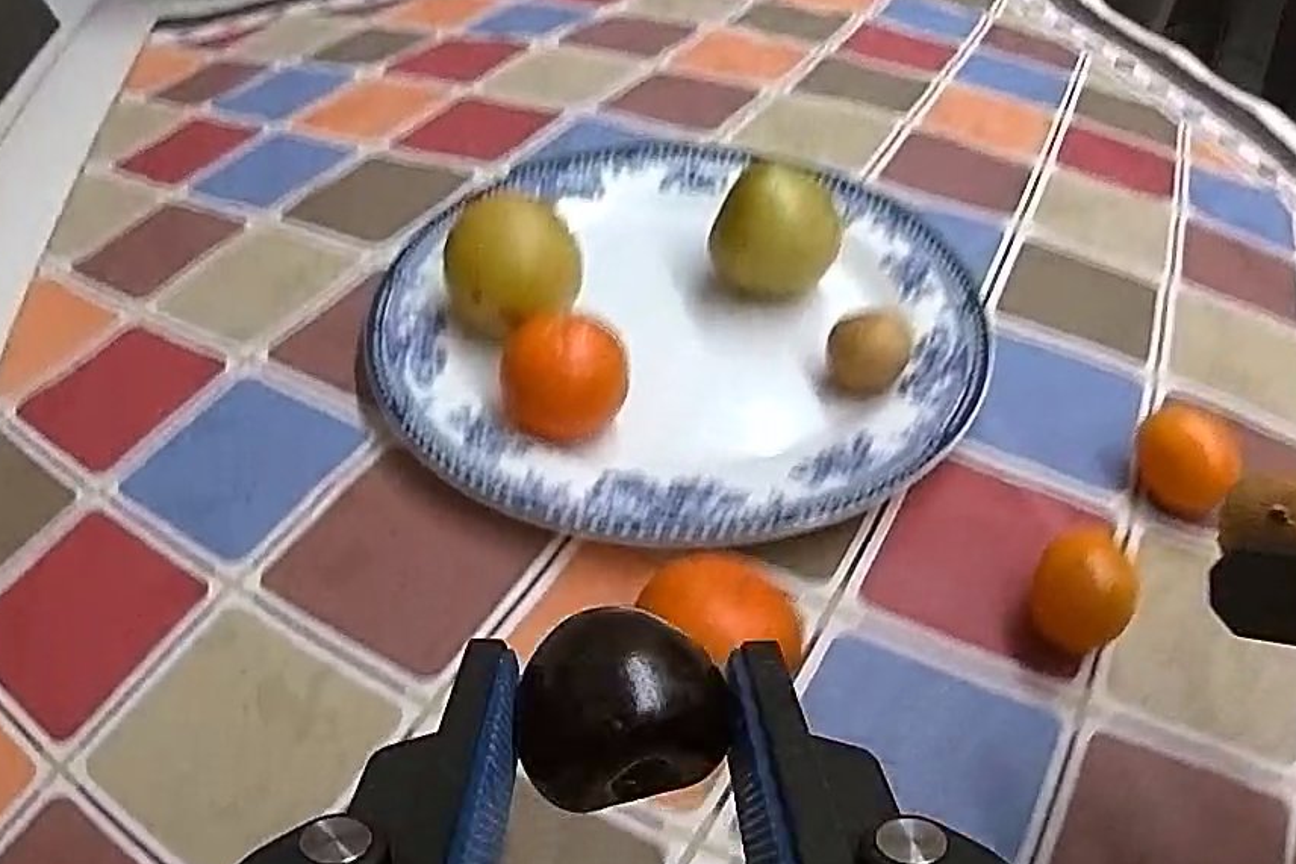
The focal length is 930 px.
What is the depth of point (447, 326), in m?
0.323
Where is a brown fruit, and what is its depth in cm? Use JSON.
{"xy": [1266, 506], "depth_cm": 14.7}
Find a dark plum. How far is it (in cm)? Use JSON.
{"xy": [618, 711], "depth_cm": 10.9}
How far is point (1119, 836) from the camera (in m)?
0.191
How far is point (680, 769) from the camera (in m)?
0.113
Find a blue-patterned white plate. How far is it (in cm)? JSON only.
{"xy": [727, 445], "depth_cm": 28.5}
